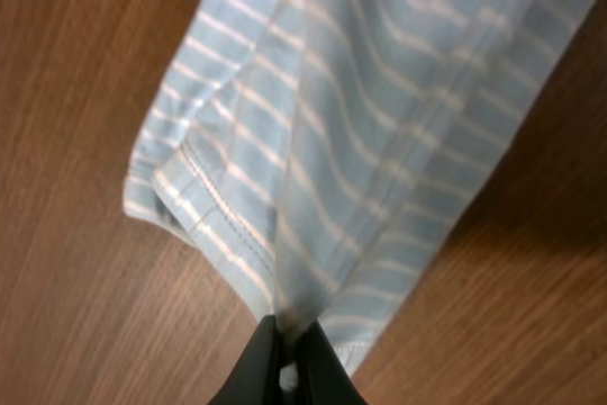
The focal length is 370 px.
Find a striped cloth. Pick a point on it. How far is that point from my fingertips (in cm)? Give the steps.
Where the fingertips would meet: pixel (289, 332), depth: about 9.5 cm
Striped cloth: pixel (338, 110), depth: about 12.4 cm
Forward = object depth - fingertip depth = 12.4 - 9.5 = 2.9 cm
Right of the fingertips: about 1.6 cm
Down from the fingertips: about -6.5 cm
Straight-line distance = sqrt(forward^2 + right^2 + down^2) = sqrt(2.9^2 + 1.6^2 + (-6.5)^2) = 7.3 cm
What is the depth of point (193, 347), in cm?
17.9
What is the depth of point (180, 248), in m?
0.17
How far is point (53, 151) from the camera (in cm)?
17.4
